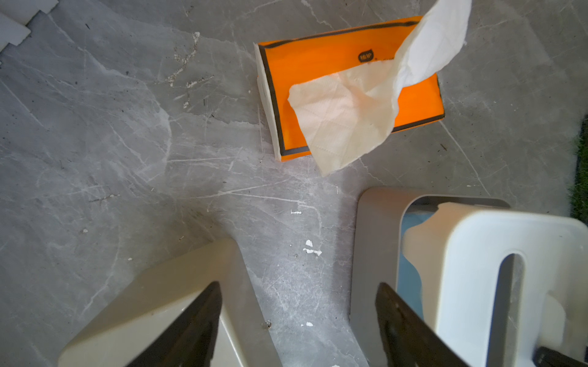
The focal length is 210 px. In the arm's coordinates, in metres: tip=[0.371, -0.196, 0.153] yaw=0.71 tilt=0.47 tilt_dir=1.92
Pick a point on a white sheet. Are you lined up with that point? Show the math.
White sheet: at (346, 116)
Going straight down, the gripper lands at: (273, 220)
Error right in the picture ≈ 0.041 m
Error up in the picture ≈ 0.087 m
Picture right, in the arm's axes = (cos(yaw), sin(yaw)) = (cos(0.71), sin(0.71)) = (0.758, 0.652)
Picture up, in the arm's axes = (-sin(yaw), cos(yaw)) = (-0.652, 0.758)
Move = error right · picture right + error up · picture up = 0.041 · (0.758, 0.652) + 0.087 · (-0.652, 0.758) = (-0.026, 0.093) m
Target = tip + move = (0.371, -0.196) + (-0.026, 0.093) = (0.345, -0.103) m
Distance to move = √((-0.026)² + 0.093²) = 0.097 m
Lined up (within 0.02 m)? 0.097 ≥ 0.02, so no
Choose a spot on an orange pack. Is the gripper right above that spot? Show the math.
Orange pack: at (334, 63)
Going straight down, the gripper lands at: (273, 220)
Error right in the picture ≈ 0.040 m
Error up in the picture ≈ 0.129 m
Picture right, in the arm's axes = (cos(yaw), sin(yaw)) = (cos(0.71), sin(0.71)) = (0.758, 0.652)
Picture up, in the arm's axes = (-sin(yaw), cos(yaw)) = (-0.652, 0.758)
Move = error right · picture right + error up · picture up = 0.040 · (0.758, 0.652) + 0.129 · (-0.652, 0.758) = (-0.054, 0.124) m
Target = tip + move = (0.371, -0.196) + (-0.054, 0.124) = (0.317, -0.072) m
Distance to move = √((-0.054)² + 0.124²) = 0.135 m
Lined up (within 0.02 m)? 0.135 ≥ 0.02, so no
